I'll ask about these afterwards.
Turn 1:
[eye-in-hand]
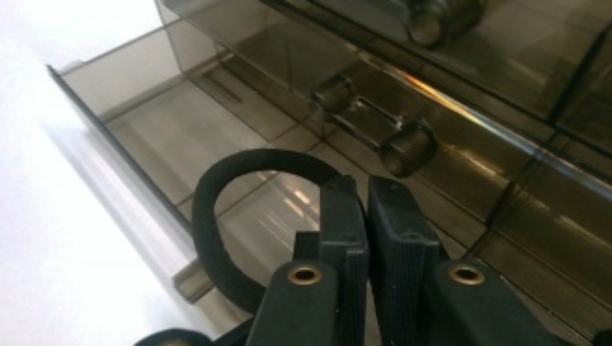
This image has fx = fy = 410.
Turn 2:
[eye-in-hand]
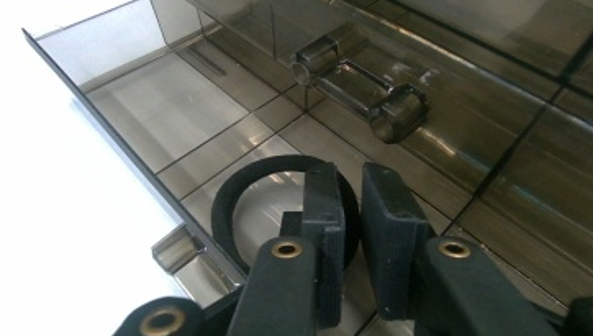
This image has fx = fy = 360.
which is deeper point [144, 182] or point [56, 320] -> point [144, 182]
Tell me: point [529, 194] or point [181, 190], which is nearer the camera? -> point [529, 194]
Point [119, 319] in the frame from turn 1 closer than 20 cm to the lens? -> yes
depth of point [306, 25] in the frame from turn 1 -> about 10.9 cm
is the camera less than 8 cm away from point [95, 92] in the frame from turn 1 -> no
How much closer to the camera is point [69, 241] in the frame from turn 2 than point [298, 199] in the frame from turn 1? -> 2.9 cm
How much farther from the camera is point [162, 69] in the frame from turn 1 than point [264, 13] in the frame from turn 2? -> 7.1 cm
